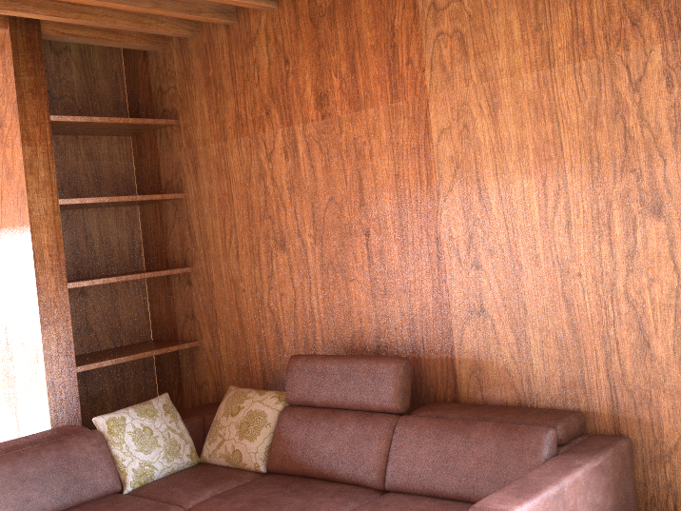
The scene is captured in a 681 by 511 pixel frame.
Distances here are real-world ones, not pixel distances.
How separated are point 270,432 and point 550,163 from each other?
5.29 feet

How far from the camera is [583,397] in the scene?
295 cm

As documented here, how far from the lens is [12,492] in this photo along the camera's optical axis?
322cm

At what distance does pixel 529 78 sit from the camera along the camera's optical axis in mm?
2964

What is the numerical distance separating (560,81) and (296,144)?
1321 mm

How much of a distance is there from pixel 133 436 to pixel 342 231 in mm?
1227

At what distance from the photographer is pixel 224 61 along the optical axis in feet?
13.3

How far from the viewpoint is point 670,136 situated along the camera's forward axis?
8.68 ft

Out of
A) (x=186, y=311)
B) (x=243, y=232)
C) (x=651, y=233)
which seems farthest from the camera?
(x=186, y=311)

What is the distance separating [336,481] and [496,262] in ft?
3.40

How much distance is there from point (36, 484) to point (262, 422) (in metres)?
0.89

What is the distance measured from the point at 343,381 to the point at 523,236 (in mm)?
934

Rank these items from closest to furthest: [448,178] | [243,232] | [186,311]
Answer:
[448,178] < [243,232] < [186,311]

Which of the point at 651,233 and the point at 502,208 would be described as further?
the point at 502,208

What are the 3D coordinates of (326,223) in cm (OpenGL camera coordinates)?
(-6, 14, -370)

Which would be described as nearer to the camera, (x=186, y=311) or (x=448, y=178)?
(x=448, y=178)

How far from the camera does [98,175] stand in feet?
14.7

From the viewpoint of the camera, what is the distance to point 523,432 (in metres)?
2.80

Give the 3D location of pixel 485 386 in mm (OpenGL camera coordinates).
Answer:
(555, -501, -3219)

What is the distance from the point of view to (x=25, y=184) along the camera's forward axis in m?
3.73

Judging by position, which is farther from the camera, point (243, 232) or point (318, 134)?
point (243, 232)

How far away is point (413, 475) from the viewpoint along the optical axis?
301 cm

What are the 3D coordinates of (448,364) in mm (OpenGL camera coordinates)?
(427, -431, -3328)
